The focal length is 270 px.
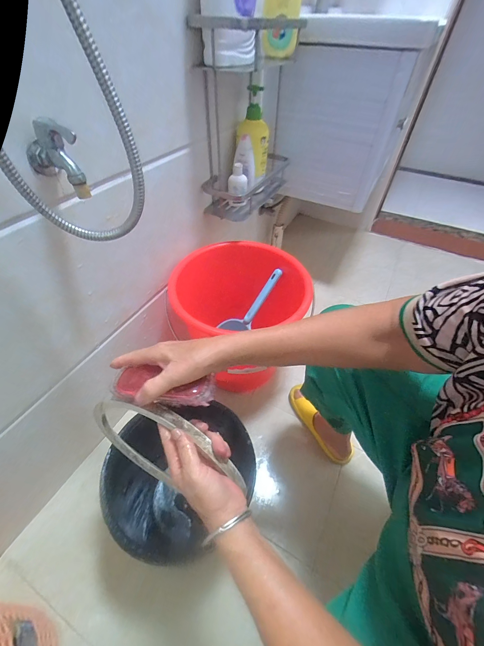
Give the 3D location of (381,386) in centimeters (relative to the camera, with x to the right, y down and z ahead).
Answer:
(21.3, 9.7, 41.7)

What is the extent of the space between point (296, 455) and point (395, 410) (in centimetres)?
43.0

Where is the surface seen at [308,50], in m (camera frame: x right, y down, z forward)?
(0.189, -0.771, 0.776)

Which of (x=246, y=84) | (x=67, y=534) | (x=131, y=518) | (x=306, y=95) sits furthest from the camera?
(x=306, y=95)

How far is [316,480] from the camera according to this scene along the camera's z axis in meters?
0.72

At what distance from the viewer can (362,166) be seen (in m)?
0.90

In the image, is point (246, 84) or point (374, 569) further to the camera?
point (246, 84)

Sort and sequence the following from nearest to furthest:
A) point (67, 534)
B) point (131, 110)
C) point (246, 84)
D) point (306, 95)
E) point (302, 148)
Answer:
point (131, 110) < point (67, 534) < point (246, 84) < point (306, 95) < point (302, 148)

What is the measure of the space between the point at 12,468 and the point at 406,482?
72.9 cm

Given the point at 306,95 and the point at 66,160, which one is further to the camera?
the point at 306,95

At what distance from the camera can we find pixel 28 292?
1.477 ft

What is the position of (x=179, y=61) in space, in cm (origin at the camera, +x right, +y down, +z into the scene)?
(-12.2, -51.0, 53.4)

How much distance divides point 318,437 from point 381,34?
109.8 centimetres

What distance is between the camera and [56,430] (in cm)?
60.7

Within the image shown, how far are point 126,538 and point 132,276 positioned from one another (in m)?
0.49

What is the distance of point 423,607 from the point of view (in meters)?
0.24

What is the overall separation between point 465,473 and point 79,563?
0.75 meters

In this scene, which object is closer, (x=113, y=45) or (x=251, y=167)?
(x=113, y=45)

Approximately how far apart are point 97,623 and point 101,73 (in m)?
0.85

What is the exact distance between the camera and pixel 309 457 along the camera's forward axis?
2.477 feet

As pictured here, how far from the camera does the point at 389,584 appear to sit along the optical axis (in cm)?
30.8

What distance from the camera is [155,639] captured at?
490 mm

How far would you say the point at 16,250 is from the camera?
409 mm
